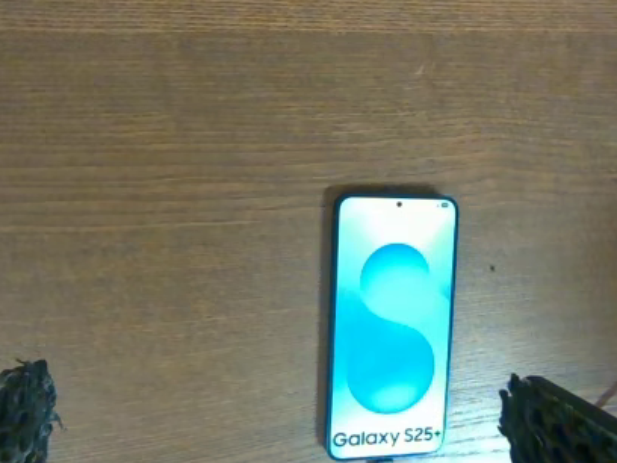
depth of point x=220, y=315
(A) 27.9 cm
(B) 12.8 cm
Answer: A
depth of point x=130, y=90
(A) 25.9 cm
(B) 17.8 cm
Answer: A
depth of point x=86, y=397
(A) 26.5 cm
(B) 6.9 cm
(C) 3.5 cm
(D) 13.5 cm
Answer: A
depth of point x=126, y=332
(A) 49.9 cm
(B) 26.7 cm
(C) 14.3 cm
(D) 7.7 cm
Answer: B
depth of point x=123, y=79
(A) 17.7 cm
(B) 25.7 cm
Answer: B
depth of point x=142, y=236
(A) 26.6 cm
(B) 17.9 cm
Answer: A
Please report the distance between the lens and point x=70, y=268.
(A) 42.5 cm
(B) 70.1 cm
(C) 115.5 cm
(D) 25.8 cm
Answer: D
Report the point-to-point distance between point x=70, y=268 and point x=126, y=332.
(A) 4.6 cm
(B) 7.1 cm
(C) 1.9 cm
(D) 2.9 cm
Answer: A
